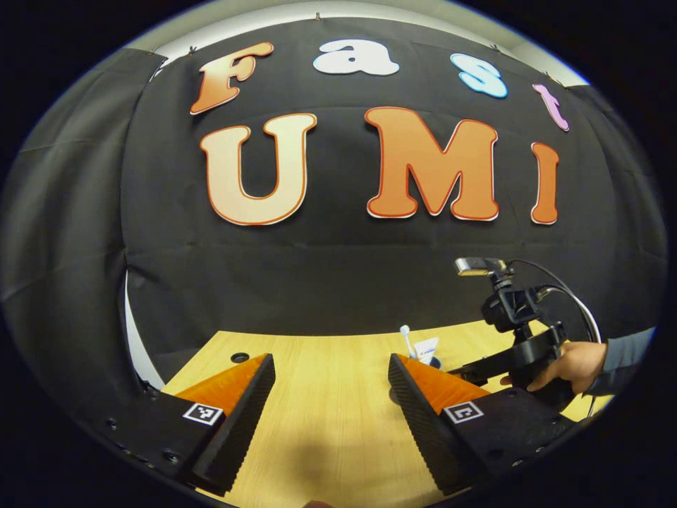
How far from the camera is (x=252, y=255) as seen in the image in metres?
0.580

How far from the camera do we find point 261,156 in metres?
0.510

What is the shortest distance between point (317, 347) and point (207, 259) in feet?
1.443

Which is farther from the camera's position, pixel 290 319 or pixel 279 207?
pixel 290 319

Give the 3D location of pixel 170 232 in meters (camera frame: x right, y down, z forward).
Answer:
(-0.512, -0.078, 0.548)

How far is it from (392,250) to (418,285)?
147 millimetres

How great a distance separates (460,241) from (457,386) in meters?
0.564

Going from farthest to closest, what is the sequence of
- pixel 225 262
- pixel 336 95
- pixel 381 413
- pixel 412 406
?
1. pixel 225 262
2. pixel 336 95
3. pixel 381 413
4. pixel 412 406

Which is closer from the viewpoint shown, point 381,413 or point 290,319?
point 381,413

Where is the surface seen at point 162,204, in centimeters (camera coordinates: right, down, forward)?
(-54.5, -17.8, 53.0)

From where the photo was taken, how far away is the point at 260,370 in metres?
0.115

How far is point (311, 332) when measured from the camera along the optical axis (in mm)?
661

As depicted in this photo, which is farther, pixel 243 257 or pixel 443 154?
pixel 243 257

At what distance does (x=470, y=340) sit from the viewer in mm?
583

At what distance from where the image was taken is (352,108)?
0.466 meters

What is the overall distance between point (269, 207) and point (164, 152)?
0.461m

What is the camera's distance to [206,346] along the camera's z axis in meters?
0.565

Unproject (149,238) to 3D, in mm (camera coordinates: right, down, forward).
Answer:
(-603, -60, 537)

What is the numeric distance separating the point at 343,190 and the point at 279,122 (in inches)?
10.78

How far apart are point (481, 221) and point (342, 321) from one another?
527mm

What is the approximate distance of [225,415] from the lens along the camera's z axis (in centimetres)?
6.2

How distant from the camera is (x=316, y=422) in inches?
12.87

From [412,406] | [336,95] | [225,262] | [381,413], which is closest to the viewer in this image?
[412,406]
